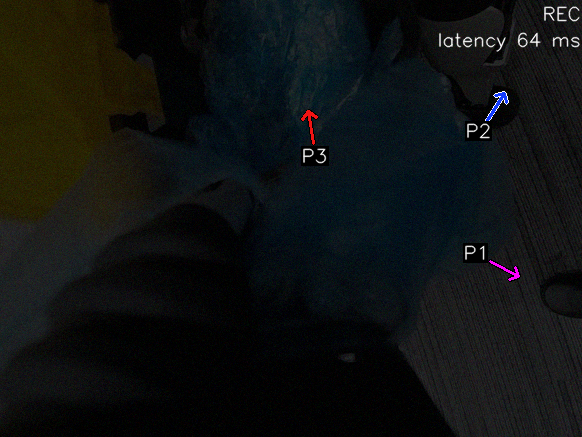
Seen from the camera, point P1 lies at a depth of 19 inches.
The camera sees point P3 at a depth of 6 inches.
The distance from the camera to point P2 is 19 inches.
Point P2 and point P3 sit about 21 inches from each other.
